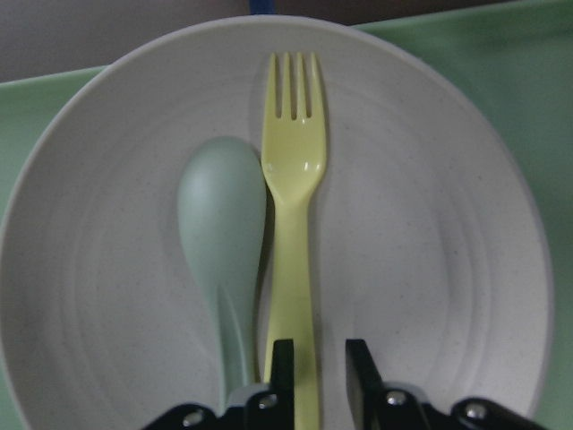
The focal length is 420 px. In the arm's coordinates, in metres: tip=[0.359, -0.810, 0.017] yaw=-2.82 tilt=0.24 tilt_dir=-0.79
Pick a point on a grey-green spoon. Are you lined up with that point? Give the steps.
Grey-green spoon: at (222, 215)
Spot straight below the gripper: (319, 363)
Gap right in the image ≈ -0.035 m
Gap up in the image ≈ 0.058 m
Image right, in the arm's axes = (cos(yaw), sin(yaw)) = (cos(-2.82), sin(-2.82)) = (-0.949, -0.316)
Image up, in the arm's axes = (-sin(yaw), cos(yaw)) = (0.316, -0.949)
Move = gap right × image right + gap up × image up = -0.035 × (-0.949, -0.316) + 0.058 × (0.316, -0.949) = (0.052, -0.044) m
Target = tip + move = (0.359, -0.810) + (0.052, -0.044) = (0.411, -0.854) m
Distance to move = √(0.052² + (-0.044)²) = 0.068 m
Lined up (within 0.02 m)? 0.068 ≥ 0.02, so no
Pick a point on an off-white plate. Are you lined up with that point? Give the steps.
Off-white plate: at (429, 270)
Spot straight below the gripper: (319, 363)
Gap right in the image ≈ 0.044 m
Gap up in the image ≈ 0.036 m
Image right, in the arm's axes = (cos(yaw), sin(yaw)) = (cos(-2.82), sin(-2.82)) = (-0.949, -0.316)
Image up, in the arm's axes = (-sin(yaw), cos(yaw)) = (0.316, -0.949)
Move = gap right × image right + gap up × image up = 0.044 × (-0.949, -0.316) + 0.036 × (0.316, -0.949) = (-0.030, -0.048) m
Target = tip + move = (0.359, -0.810) + (-0.030, -0.048) = (0.329, -0.858) m
Distance to move = √((-0.030)² + (-0.048)²) = 0.057 m
Lined up (within 0.02 m)? 0.057 ≥ 0.02, so no
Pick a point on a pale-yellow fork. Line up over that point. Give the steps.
Pale-yellow fork: at (294, 224)
Spot straight below the gripper: (319, 363)
Gap right in the image ≈ -0.009 m
Gap up in the image ≈ 0.055 m
Image right, in the arm's axes = (cos(yaw), sin(yaw)) = (cos(-2.82), sin(-2.82)) = (-0.949, -0.316)
Image up, in the arm's axes = (-sin(yaw), cos(yaw)) = (0.316, -0.949)
Move = gap right × image right + gap up × image up = -0.009 × (-0.949, -0.316) + 0.055 × (0.316, -0.949) = (0.026, -0.049) m
Target = tip + move = (0.359, -0.810) + (0.026, -0.049) = (0.385, -0.859) m
Distance to move = √(0.026² + (-0.049)²) = 0.055 m
Lined up already (within 0.02 m)? 0.055 ≥ 0.02, so no
